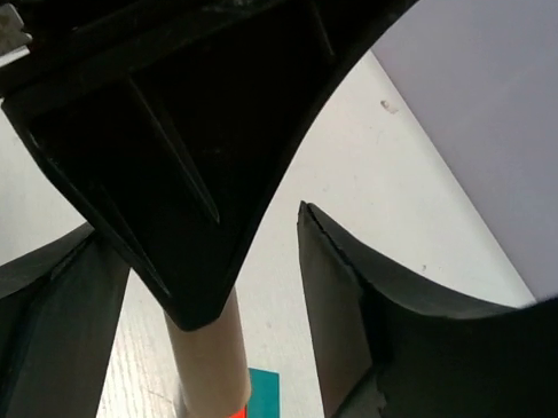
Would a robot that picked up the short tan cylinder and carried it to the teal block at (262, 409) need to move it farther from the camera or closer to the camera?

farther

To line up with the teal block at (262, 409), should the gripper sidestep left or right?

right

